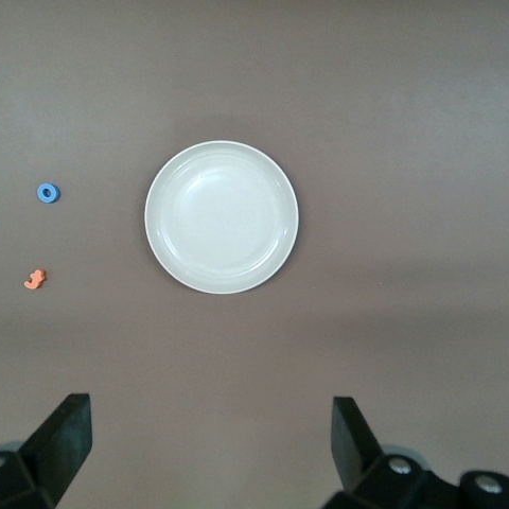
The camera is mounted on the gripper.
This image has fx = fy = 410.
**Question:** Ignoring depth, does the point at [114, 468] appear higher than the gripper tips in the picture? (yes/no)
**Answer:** No.

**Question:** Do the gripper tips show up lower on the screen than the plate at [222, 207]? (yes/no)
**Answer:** Yes.

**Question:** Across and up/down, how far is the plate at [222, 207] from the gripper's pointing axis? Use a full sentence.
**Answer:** It's 0.012 metres left and 0.080 metres up in the gripper's frame.

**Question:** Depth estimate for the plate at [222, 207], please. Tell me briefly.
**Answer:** Roughly 0.547 metres.

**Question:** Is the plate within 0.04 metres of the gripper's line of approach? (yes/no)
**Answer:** no

